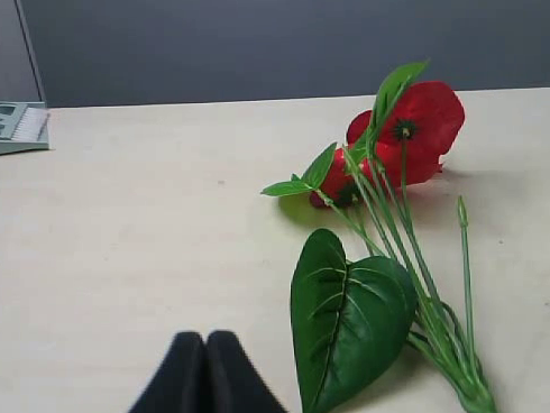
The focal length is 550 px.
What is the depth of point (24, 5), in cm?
79.6
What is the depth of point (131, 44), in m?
0.81
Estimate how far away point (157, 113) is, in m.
0.64
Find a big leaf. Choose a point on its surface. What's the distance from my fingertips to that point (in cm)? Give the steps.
Where the fingertips would meet: pixel (205, 373), depth ≈ 12.0 cm
Big leaf: pixel (346, 312), depth ≈ 31.4 cm
Forward = object depth - fingertip depth = 31.4 - 12.0 = 19.4 cm
Right of the fingertips ≈ 8.2 cm
Down from the fingertips ≈ 1.7 cm
Total distance = √(forward² + right² + down²) = √(19.4² + 8.2² + 1.7²) = 21.1 cm
